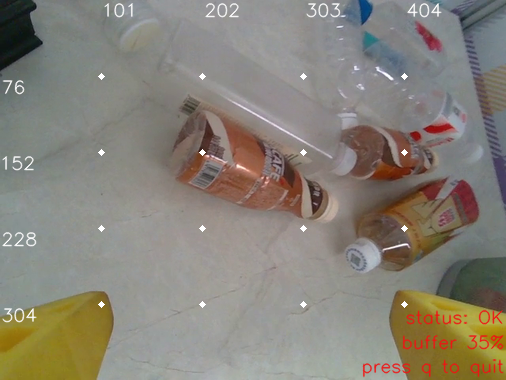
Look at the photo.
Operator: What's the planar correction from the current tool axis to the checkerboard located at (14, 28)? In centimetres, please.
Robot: 15.6 centimetres to the left and 8.0 centimetres up.
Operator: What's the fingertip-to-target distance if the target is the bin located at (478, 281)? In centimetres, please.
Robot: approx 40.8 centimetres
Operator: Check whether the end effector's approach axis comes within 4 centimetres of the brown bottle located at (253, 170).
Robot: yes
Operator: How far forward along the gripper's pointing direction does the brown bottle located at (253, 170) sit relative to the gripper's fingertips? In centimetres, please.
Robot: Estimated 14.7 centimetres.
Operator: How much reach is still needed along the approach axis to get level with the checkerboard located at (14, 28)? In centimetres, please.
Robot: Around 16.3 centimetres forward.
